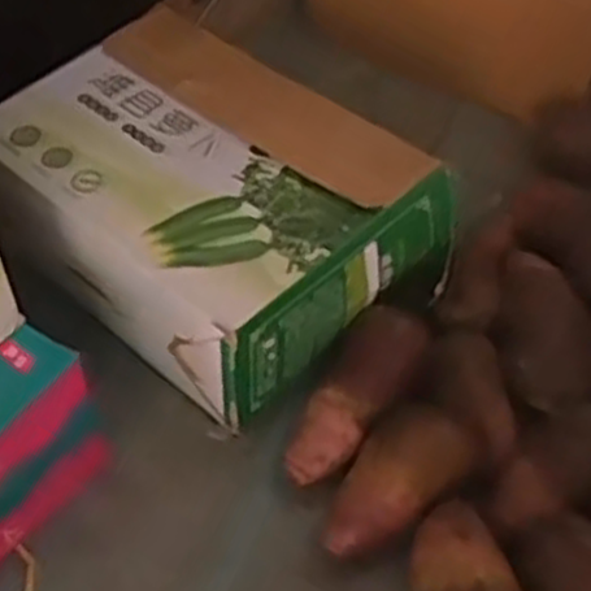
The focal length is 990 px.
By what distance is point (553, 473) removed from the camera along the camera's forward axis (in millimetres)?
788

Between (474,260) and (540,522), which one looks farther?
(474,260)

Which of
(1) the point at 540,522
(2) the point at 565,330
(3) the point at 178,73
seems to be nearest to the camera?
(1) the point at 540,522

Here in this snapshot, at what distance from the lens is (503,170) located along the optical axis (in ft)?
3.599

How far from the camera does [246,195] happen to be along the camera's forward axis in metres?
0.847

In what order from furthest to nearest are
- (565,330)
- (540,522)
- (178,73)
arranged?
1. (178,73)
2. (565,330)
3. (540,522)

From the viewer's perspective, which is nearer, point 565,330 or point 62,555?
point 62,555

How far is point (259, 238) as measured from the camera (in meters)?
0.809

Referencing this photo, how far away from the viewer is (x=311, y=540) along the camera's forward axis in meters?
0.791

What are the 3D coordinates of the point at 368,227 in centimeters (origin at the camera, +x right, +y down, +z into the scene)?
(5.8, -5.5, 81.6)

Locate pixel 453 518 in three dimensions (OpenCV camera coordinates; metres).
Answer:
(0.115, 0.165, 0.744)

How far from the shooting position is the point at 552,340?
86.3 cm

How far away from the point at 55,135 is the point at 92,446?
0.284 meters

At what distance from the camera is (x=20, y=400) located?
0.709 metres

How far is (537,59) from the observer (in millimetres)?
1210

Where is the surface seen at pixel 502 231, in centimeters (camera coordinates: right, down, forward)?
(19.4, -6.0, 96.9)

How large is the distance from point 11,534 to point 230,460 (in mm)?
191

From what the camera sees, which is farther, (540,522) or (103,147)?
(103,147)

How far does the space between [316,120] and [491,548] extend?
0.386 metres

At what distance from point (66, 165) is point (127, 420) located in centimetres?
23.1

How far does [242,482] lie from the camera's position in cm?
82.1

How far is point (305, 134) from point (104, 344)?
0.264m

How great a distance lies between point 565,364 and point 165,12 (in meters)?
0.539
